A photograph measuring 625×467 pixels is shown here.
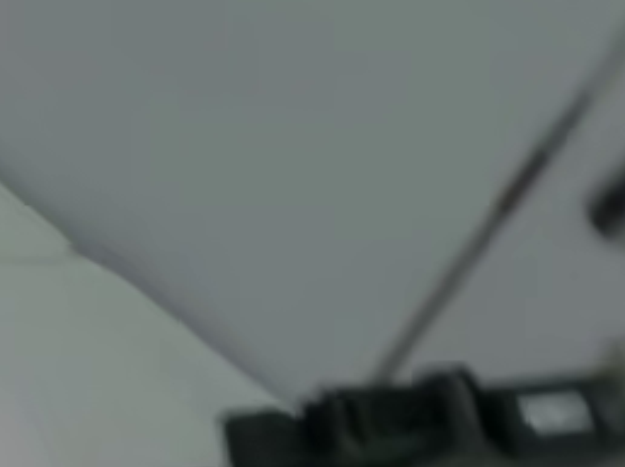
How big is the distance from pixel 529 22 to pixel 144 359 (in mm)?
269

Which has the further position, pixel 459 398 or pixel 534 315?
pixel 534 315

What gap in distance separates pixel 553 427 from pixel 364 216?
0.330m

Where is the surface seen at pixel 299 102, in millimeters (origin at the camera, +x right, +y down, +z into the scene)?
(-7, -74, 830)

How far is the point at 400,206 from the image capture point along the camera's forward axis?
814 mm

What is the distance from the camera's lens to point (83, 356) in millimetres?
709

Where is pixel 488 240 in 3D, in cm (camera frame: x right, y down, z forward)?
(9.3, 0.4, 80.1)

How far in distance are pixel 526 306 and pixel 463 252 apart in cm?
4.3

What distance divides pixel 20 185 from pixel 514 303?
0.303 meters

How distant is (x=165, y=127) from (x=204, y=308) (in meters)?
0.108

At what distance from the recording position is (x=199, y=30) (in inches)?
33.32

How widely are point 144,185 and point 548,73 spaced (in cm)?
23.9

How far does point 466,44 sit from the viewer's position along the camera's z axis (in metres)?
0.800

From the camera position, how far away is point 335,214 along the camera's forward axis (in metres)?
0.826

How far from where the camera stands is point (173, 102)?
85.3 cm

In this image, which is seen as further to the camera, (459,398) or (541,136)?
(541,136)

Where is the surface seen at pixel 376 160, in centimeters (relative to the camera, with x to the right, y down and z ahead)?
(3.5, -4.0, 81.7)

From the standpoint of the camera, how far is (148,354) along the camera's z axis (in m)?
0.769

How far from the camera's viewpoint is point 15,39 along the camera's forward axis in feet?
2.898

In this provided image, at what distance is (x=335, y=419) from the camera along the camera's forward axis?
49.4cm
